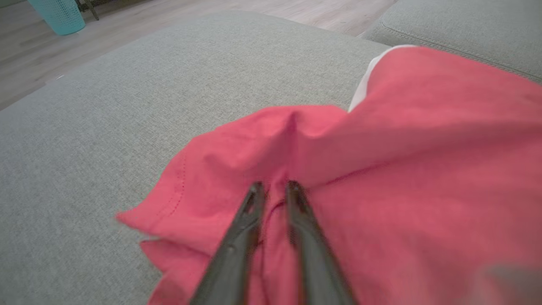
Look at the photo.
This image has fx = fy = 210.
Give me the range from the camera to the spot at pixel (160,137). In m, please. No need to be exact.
About 0.17 m

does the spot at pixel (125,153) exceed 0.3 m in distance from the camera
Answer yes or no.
No

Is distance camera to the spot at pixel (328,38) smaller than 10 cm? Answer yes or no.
No

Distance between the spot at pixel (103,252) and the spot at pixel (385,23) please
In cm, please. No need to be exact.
About 56 cm

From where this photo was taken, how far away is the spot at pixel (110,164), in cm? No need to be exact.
About 16 cm

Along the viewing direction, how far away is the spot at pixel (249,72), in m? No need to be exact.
About 0.22 m

